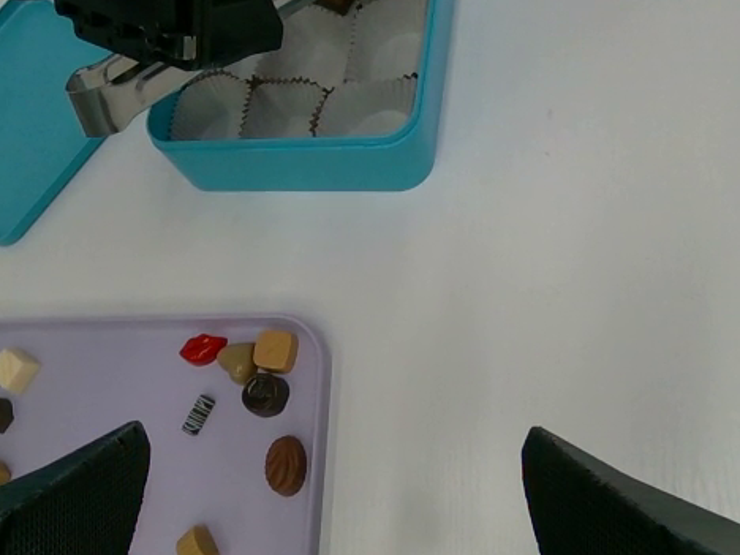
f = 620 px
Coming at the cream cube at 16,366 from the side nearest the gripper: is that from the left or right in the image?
right

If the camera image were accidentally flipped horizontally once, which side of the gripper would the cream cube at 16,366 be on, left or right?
right

